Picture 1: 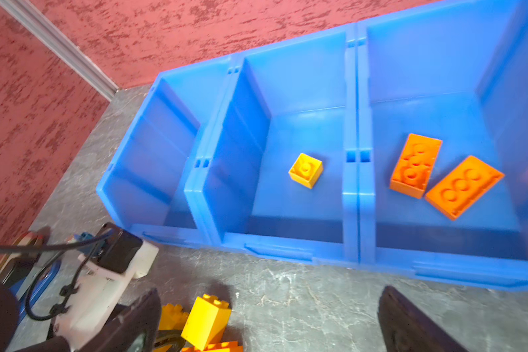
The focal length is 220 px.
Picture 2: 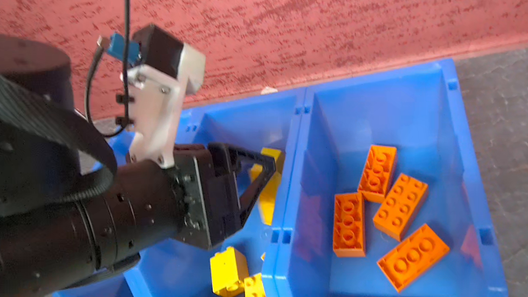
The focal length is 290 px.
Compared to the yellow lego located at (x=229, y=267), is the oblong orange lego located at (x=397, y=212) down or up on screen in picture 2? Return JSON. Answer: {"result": "up"}
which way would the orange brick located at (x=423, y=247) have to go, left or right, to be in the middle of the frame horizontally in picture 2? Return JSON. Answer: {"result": "left"}
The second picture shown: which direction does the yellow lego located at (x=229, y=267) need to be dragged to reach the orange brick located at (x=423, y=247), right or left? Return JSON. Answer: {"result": "right"}
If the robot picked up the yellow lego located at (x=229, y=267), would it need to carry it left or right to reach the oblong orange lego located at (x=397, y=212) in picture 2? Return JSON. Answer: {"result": "right"}
